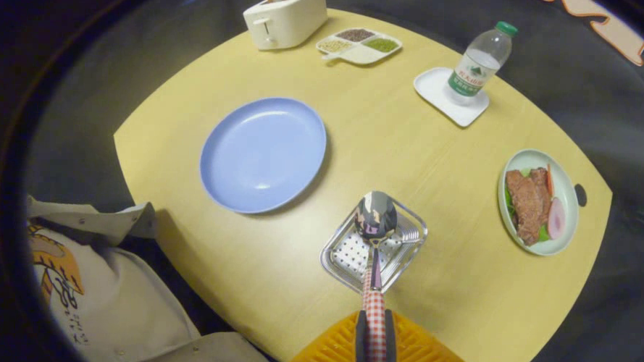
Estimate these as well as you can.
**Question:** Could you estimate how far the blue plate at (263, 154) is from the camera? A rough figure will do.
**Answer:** I'd estimate 38 centimetres.

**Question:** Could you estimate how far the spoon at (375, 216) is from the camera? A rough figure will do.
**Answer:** I'd estimate 19 centimetres.

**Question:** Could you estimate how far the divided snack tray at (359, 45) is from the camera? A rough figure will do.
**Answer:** I'd estimate 43 centimetres.

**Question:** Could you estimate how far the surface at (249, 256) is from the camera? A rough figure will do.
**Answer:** I'd estimate 33 centimetres.

